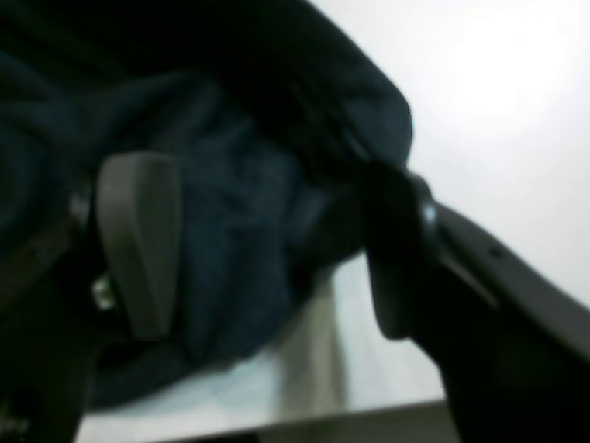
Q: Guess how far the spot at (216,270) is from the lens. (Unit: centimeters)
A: 11.5
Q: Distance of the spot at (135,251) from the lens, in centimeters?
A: 8.0
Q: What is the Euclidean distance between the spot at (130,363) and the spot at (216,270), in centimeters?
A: 3.8
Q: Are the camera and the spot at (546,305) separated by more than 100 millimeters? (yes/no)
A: No
